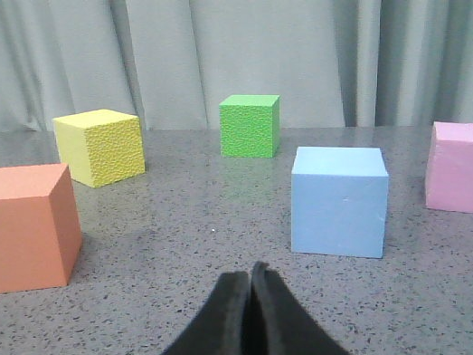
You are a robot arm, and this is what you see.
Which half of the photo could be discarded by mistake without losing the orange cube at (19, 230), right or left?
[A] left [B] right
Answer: B
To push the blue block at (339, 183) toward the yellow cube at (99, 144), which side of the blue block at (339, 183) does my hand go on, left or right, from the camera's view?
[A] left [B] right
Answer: B
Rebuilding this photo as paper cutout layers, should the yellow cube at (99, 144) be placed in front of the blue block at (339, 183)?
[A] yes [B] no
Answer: B
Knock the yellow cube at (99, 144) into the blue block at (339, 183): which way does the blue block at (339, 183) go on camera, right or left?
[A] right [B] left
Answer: A
